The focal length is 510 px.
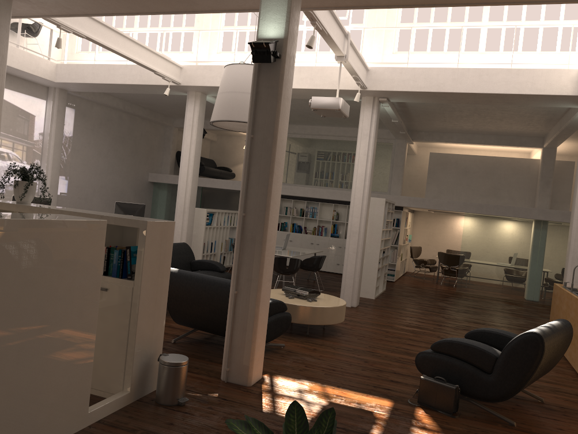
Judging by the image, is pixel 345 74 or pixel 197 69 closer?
pixel 345 74

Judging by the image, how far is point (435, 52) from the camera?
39.6ft

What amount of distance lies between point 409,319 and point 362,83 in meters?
5.27

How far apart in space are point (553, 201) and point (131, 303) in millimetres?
15788

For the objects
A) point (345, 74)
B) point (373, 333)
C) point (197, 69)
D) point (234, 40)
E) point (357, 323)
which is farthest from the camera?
point (234, 40)

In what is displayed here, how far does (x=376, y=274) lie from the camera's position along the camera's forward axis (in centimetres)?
1367

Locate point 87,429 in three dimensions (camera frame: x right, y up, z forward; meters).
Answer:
(-1.83, -1.94, 4.65)

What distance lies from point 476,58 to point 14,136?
485 inches

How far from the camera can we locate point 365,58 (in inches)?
494

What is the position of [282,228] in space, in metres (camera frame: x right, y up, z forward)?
(-0.24, -0.44, 19.10)

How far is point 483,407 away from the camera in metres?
6.03

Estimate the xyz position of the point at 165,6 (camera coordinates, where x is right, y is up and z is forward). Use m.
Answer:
(-1.86, 3.15, 7.66)

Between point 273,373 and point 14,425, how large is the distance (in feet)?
11.3

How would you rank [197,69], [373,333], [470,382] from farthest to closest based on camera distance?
[197,69] → [373,333] → [470,382]

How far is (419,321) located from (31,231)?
30.1ft

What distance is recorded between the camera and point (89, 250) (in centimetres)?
448

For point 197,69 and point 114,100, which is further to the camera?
point 114,100

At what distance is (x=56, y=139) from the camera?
15280 millimetres

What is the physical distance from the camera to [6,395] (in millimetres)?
3804

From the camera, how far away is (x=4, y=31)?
788 cm

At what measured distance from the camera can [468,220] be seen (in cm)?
1691

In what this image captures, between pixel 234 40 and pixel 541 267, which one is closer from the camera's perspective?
pixel 234 40

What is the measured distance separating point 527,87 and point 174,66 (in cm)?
806
